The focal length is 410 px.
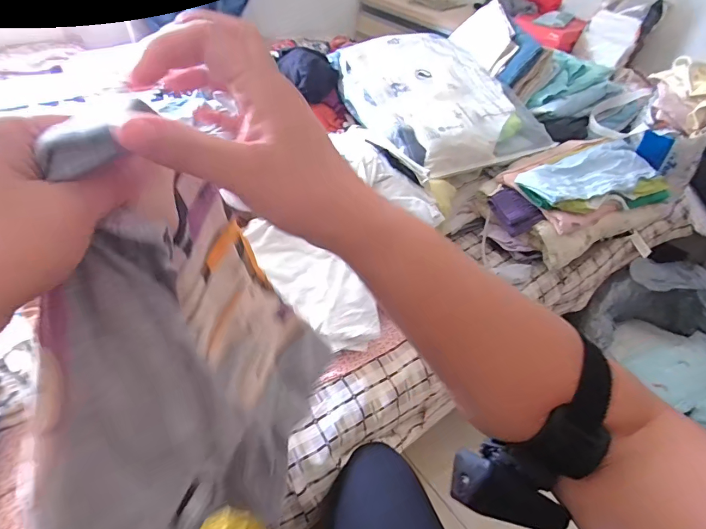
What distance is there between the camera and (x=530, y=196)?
874mm

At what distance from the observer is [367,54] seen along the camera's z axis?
114.3 centimetres

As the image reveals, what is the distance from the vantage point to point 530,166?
99.2 cm

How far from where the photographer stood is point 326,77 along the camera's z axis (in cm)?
116.1

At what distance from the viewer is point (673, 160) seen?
101.8 cm

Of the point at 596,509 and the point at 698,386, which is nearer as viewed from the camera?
the point at 596,509

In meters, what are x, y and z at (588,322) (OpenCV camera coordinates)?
(0.629, 0.155, 1.102)

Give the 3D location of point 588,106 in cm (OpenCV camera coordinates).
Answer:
(60.8, -40.8, 106.4)

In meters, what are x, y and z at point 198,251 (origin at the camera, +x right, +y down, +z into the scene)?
(-0.098, -0.008, 0.260)

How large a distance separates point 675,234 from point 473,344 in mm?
1436

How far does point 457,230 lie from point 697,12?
1.223m

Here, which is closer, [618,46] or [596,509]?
[596,509]

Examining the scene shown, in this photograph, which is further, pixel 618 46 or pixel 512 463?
pixel 618 46

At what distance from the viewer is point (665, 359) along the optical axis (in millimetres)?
1163

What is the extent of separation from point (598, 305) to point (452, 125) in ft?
2.099

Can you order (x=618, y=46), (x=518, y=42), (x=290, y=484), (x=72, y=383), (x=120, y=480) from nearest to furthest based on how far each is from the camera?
(x=72, y=383)
(x=120, y=480)
(x=290, y=484)
(x=518, y=42)
(x=618, y=46)

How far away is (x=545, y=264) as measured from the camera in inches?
36.86

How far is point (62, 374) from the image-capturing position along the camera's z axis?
0.204 meters

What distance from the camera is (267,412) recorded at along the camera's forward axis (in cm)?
43.9

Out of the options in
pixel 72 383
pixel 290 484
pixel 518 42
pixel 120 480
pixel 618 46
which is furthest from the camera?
pixel 618 46

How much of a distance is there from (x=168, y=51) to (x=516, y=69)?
1070 mm

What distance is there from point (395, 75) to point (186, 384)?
40.63 inches

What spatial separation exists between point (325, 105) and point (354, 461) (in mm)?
923
